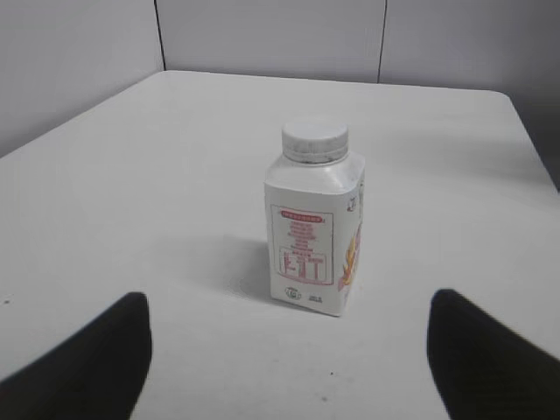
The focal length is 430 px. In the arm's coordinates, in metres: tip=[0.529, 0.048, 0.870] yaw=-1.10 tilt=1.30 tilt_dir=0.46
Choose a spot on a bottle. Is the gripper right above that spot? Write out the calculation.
Bottle: at (314, 239)
Where the gripper would land: below the image
Gap right in the image ≈ 0.026 m
Gap up in the image ≈ 0.141 m
Image right, in the arm's axes = (cos(yaw), sin(yaw)) = (cos(-1.10), sin(-1.10)) = (0.454, -0.891)
Image up, in the arm's axes = (-sin(yaw), cos(yaw)) = (0.891, 0.454)
Move = gap right × image right + gap up × image up = 0.026 × (0.454, -0.891) + 0.141 × (0.891, 0.454) = (0.137, 0.041) m
New position = tip + move = (0.529, 0.048) + (0.137, 0.041) = (0.666, 0.089) m
Length of the move = √(0.137² + 0.041²) = 0.143 m
Lined up (within 0.02 m)? 0.143 ≥ 0.02, so no
